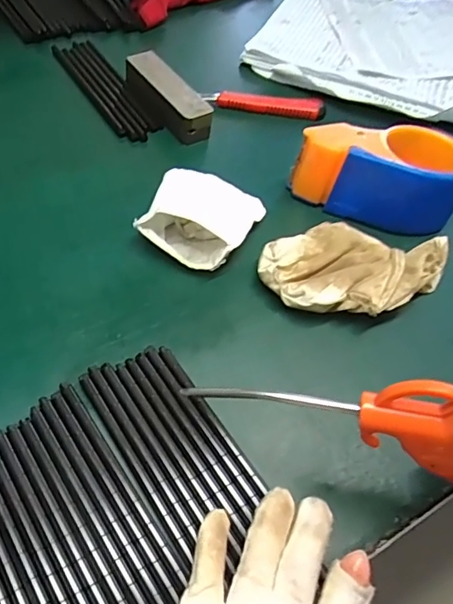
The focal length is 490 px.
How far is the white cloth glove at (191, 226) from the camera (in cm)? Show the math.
Edges: (156, 190), (241, 243)
Real size ≈ 8.1 cm
Size in the image = sqrt((241 - 156)^2 + (243 - 190)^2) = 100 px
Depth = focal length * real size / size in the image = 490 * 8.1 / 100 = 39.7 cm
